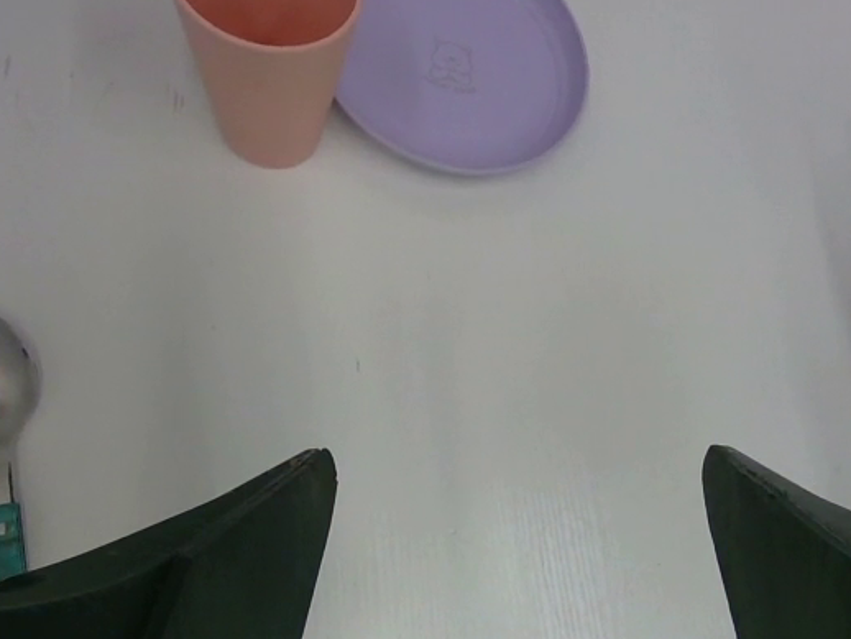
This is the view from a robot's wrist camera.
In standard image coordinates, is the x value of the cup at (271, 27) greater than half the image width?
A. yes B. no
B
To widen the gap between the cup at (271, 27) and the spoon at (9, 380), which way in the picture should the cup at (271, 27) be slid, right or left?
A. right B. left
A
